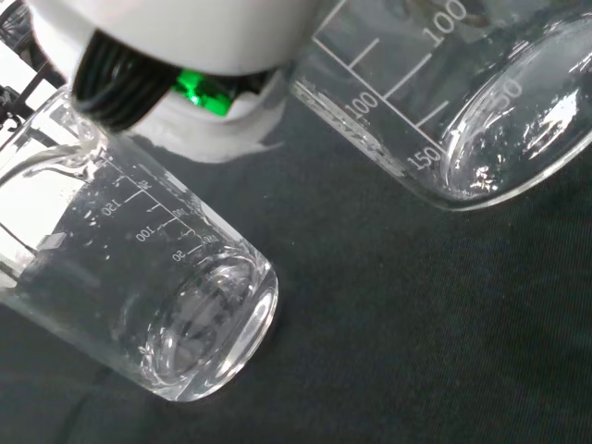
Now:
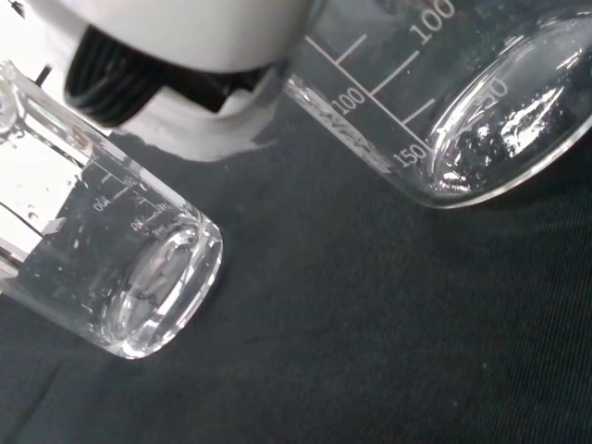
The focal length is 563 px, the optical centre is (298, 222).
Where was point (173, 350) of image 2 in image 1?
[229, 395]
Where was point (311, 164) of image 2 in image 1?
[374, 201]
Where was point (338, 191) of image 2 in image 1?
[414, 233]
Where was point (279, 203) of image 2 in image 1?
[342, 240]
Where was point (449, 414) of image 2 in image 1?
out of view
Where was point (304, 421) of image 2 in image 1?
out of view
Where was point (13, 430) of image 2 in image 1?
out of view
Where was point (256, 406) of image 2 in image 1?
out of view
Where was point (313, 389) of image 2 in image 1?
out of view
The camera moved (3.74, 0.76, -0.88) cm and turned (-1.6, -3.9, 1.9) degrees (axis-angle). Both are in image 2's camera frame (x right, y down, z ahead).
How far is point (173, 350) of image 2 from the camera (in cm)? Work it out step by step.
Same point in image 1: (229, 395)
Lens distortion: small
Corrected for the turn = (229, 395) rotated by (1.6, 3.9, -1.9) degrees = (273, 379)
Parallax in x = 273 - 173 = 100 px
Pixels from centre = 273 - 298 = -25 px
Depth = (focal length × move right - pixels from centre × move ahead) / parallax = (563 × 3.74 - (-25) × (-0.88)) / 100 = (2105.62 - 22) / 100 = 2083.62 / 100 = 20.8 cm
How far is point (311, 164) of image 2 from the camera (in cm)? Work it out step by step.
Same point in image 1: (374, 201)
Lens distortion: small
Corrected for the turn = (374, 201) rotated by (1.6, 3.9, -1.9) degrees = (413, 182)
Parallax in x = 413 - 311 = 102 px
Pixels from centre = 413 - 298 = 115 px
Depth = (focal length × move right - pixels from centre × move ahead) / parallax = (563 × 3.74 - 115 × (-0.88)) / 102 = (2105.62 - (-101.2)) / 102 = 2206.82 / 102 = 21.6 cm
